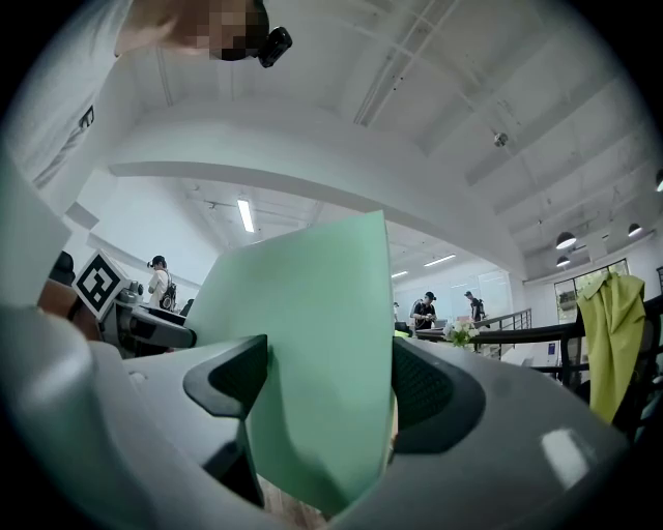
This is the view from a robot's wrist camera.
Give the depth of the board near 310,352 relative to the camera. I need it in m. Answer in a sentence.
It's about 0.10 m away.
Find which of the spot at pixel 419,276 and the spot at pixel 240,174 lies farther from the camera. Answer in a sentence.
The spot at pixel 419,276 is the more distant one.
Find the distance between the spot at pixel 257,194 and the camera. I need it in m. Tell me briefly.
Maybe 3.04 m.
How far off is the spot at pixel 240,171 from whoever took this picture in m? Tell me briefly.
Around 1.05 m.
